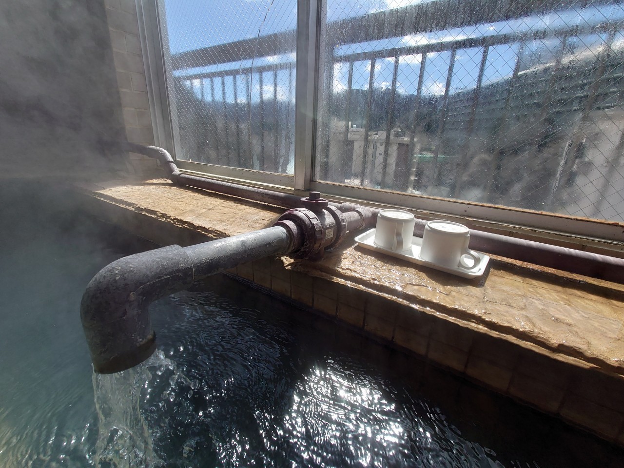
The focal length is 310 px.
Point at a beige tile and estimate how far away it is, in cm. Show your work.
Pixel: (536, 392)
Edges: (511, 382), (560, 402)
Apparent size = √((560 - 511)² + (402 - 382)²) = 53 px
True size ≈ 7.5 cm
Distance = focal length × true size / apparent size = 310 × 7.5 / 53 = 43.9 cm
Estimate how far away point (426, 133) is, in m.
0.77
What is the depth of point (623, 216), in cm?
61.5
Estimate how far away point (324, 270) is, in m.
0.60
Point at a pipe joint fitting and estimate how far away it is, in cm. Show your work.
Pixel: (305, 229)
Edges: (293, 208), (316, 253)
Apparent size = √((316 - 293)² + (253 - 208)²) = 51 px
True size ≈ 9.0 cm
Distance = focal length × true size / apparent size = 310 × 9.0 / 51 = 54.7 cm
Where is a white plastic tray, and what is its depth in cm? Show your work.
Pixel: (416, 256)
Edges: (355, 238), (483, 272)
Apparent size = √((483 - 355)² + (272 - 238)²) = 132 px
True size ≈ 26.4 cm
Distance = focal length × true size / apparent size = 310 × 26.4 / 132 = 62.0 cm
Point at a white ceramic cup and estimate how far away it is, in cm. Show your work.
Pixel: (448, 245)
Edges: (424, 231), (478, 263)
Apparent size = √((478 - 424)² + (263 - 231)²) = 63 px
True size ≈ 11.4 cm
Distance = focal length × true size / apparent size = 310 × 11.4 / 63 = 56.1 cm
